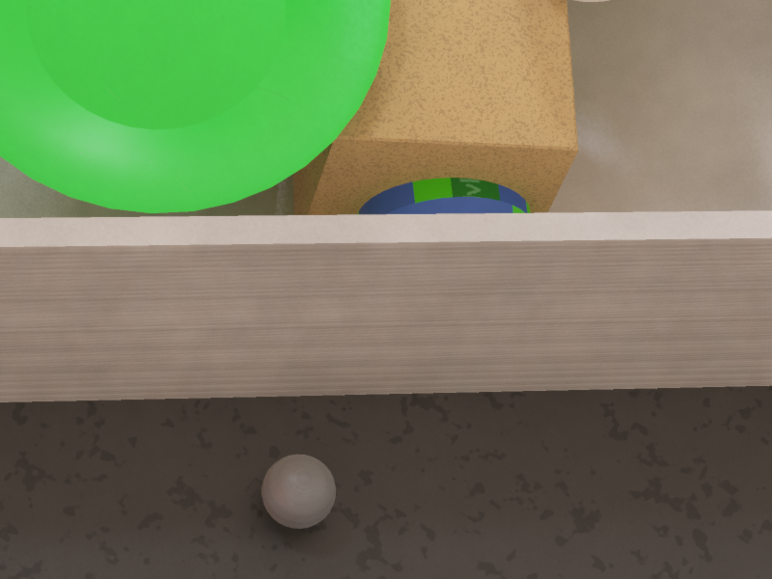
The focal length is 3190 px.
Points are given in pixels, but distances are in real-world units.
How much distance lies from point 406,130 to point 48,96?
0.391 feet

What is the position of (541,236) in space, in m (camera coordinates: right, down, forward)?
(0.050, -0.017, 1.018)

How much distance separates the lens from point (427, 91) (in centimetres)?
107.1

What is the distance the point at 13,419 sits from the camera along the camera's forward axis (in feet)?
3.57

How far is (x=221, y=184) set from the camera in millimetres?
1041

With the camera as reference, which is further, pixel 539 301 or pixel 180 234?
pixel 539 301

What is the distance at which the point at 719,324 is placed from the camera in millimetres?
1092

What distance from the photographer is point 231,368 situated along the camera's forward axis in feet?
3.55

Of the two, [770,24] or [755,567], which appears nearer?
[755,567]

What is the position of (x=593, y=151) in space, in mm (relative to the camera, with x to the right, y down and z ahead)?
(76, -51, 1172)

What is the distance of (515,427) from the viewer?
3.676 ft

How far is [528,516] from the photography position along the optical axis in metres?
1.11

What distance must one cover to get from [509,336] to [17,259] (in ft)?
0.60

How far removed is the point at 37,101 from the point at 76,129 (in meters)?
0.02

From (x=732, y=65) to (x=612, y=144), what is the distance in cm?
6.1

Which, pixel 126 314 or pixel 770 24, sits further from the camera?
pixel 770 24

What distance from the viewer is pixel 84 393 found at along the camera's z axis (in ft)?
3.58
